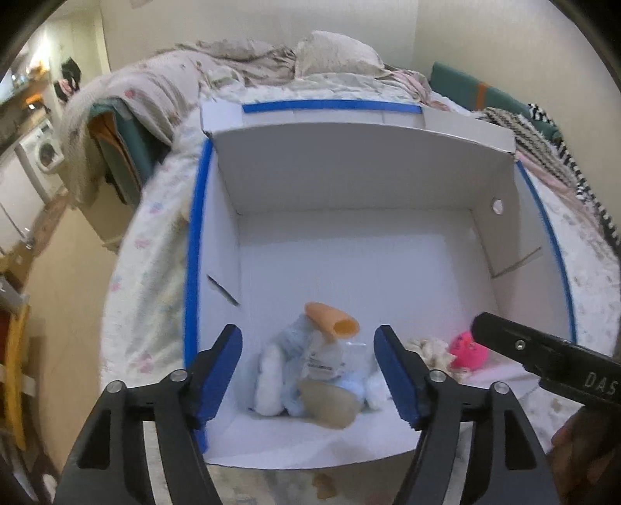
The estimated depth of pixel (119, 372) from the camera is 19.4 cm.
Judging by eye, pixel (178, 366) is 20.8 cm from the camera.
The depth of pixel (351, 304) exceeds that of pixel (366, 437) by 12.2 cm.
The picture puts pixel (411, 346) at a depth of 21.7 cm.
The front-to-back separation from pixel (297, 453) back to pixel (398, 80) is 67.0 cm.
